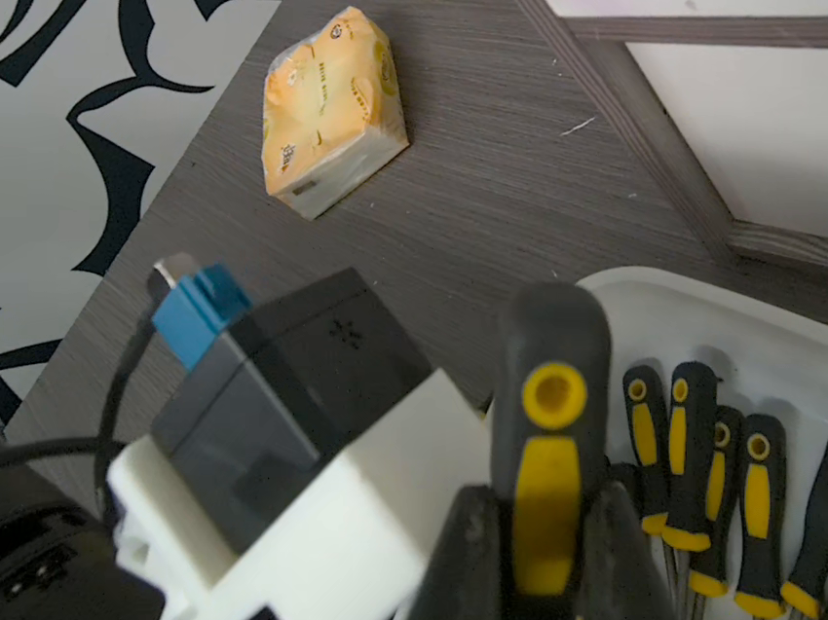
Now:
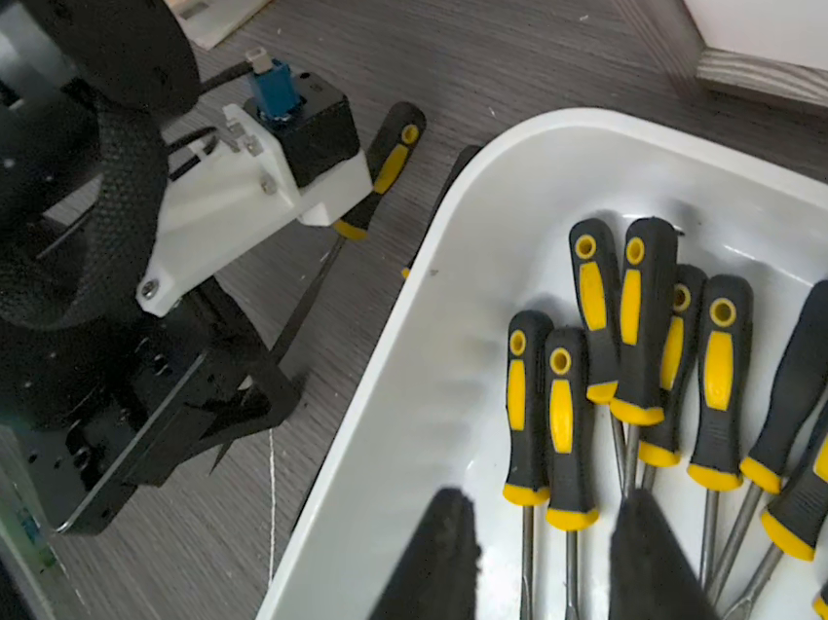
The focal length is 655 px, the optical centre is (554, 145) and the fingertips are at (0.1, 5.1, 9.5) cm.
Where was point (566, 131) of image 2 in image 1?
[615, 286]
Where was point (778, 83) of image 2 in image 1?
[795, 249]
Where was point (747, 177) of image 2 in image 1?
[774, 324]
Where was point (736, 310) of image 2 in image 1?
[770, 445]
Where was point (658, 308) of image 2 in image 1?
[702, 444]
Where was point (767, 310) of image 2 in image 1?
[797, 445]
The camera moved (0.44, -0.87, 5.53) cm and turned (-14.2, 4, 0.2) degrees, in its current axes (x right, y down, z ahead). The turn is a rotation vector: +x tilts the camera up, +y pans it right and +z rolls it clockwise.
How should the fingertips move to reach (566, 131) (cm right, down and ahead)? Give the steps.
Match in image 1: (615, 286)
Lens distortion: small, but non-square pixels can throw off triangulation
Depth ≈ 20.2 cm
Right of the camera = (x - centre x) * depth / focal length = (566 - 554) * 20.2 / 655 = 0.4 cm
Down from the camera = (y - centre y) * depth / focal length = (131 - 145) * 20.2 / 655 = -0.4 cm
Offset = (right, down, depth) - fingertips = (0.4, -0.4, 20.2) - (0.1, 5.1, 9.5) = (0.3, -5.5, 10.7) cm
If I closed now, would that point be between the fingertips? no
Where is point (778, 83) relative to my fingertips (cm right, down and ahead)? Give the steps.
Match in image 1: (795, 249)
Lens distortion: small
With the camera's turn undone = (795, 249) rotated by (14.2, -4, -0.2) degrees = (742, 84)
Disparity in x = 742 - 778 = -36 px
Pixels from centre = 742 - 554 = 188 px
Depth = (focal length * move right - pixels from centre * move ahead) / disparity = (655 * 0.44 - 188 * 5.53) / (-36) = (288.2 - 1039.64) / (-36) = -751.44 / (-36) = 20.9 cm
Right of the camera = (x - centre x) * depth / focal length = (778 - 554) * 20.9 / 655 = 7.1 cm
Down from the camera = (y - centre y) * depth / focal length = (83 - 145) * 20.9 / 655 = -2.0 cm
Offset = (right, down, depth) - fingertips = (7.1, -2.0, 20.9) - (0.1, 5.1, 9.5) = (7.0, -7.1, 11.4) cm
If I closed now, would that point be between the fingertips? no
